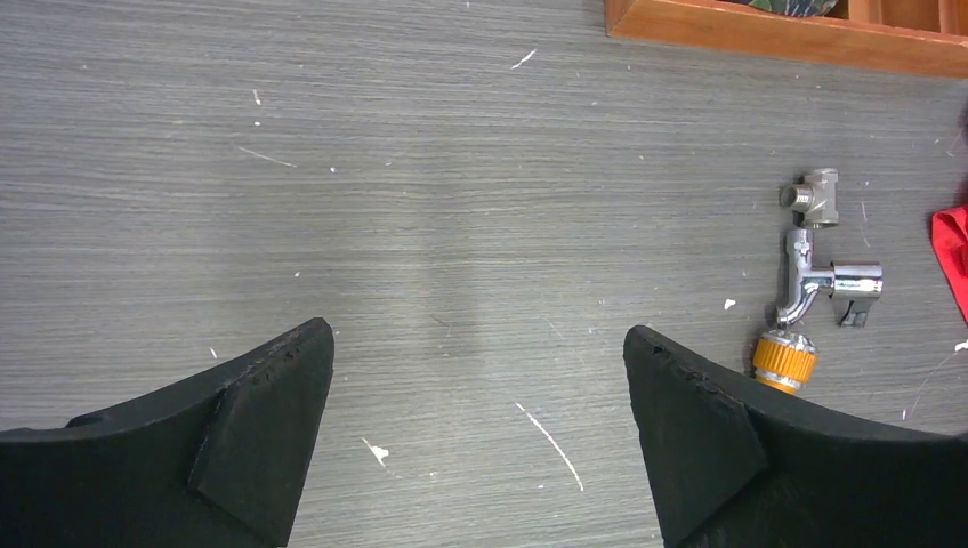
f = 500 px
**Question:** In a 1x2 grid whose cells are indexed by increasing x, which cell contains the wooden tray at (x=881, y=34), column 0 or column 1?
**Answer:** column 1

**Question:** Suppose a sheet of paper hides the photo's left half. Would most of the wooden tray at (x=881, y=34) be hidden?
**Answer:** no

